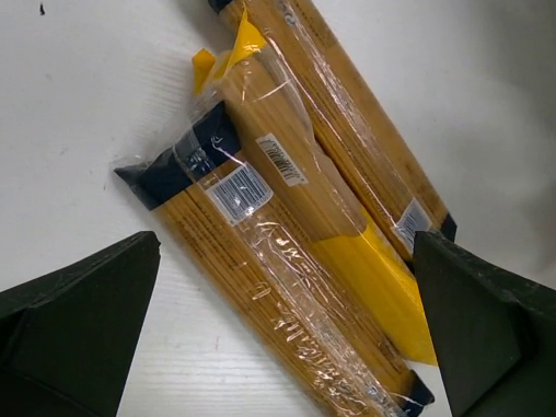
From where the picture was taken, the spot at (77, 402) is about 104 mm away.
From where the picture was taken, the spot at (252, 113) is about 250 mm away.
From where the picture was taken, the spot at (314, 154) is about 257 mm away.
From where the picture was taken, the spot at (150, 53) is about 278 mm away.
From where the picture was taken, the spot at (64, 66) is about 259 mm away.
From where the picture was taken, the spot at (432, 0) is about 365 mm away.
